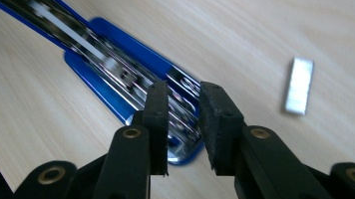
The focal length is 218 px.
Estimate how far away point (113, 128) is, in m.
0.166
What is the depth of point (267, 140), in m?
0.062
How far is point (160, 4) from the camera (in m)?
0.182
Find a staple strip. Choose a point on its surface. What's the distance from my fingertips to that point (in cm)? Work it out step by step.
Where the fingertips would meet: at (182, 98), depth ≈ 11.2 cm
Staple strip: at (299, 85), depth ≈ 14.0 cm
Ahead = object depth − fingertip depth = 14.0 − 11.2 = 2.8 cm
Right of the fingertips ≈ 7.8 cm
Down from the fingertips ≈ -0.7 cm
Total distance = √(ahead² + right² + down²) = √(2.8² + 7.8² + (-0.7)²) = 8.3 cm
